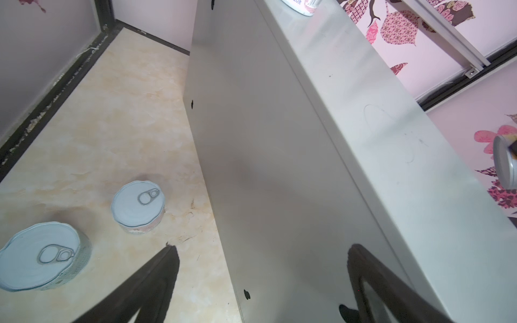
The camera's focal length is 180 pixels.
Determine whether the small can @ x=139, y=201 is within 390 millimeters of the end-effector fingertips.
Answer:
yes
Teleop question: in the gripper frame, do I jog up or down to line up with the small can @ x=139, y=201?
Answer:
down
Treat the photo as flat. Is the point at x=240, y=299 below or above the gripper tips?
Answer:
below
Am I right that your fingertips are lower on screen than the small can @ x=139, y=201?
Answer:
yes
